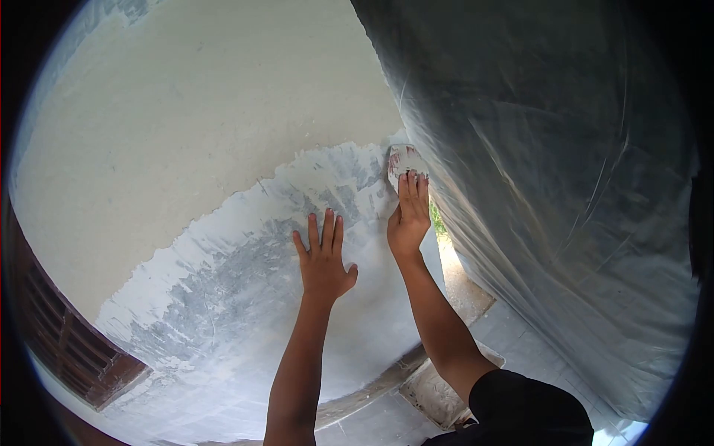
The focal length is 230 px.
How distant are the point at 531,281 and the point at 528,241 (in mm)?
243

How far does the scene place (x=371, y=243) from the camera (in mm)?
491

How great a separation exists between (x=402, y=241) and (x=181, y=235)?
1.243 feet

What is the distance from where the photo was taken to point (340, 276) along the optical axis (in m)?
0.409

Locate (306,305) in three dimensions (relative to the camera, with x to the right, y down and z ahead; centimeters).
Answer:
(-8.2, 12.6, 35.4)

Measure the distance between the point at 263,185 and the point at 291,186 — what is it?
1.83 inches

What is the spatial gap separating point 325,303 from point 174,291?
300 mm

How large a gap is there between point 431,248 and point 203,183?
0.544m

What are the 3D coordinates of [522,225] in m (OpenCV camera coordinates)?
(0.436, -0.009, 0.484)

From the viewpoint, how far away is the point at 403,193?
380 mm

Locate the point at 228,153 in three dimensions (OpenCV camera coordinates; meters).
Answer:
(-0.191, -0.112, 0.288)

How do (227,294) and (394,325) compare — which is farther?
(394,325)

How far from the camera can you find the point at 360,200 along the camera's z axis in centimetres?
42.9

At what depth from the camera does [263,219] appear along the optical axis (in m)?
0.361

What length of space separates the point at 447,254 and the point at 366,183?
4.966ft

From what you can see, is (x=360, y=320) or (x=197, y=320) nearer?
(x=197, y=320)

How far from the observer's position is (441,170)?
0.628m

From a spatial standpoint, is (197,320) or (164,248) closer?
(164,248)

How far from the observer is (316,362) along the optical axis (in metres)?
0.312

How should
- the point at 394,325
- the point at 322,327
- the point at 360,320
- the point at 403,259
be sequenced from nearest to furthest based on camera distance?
the point at 322,327 → the point at 403,259 → the point at 360,320 → the point at 394,325

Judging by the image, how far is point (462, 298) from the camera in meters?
1.378

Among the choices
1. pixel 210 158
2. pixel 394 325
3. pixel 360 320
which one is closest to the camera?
pixel 210 158

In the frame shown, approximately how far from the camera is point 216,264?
1.150ft
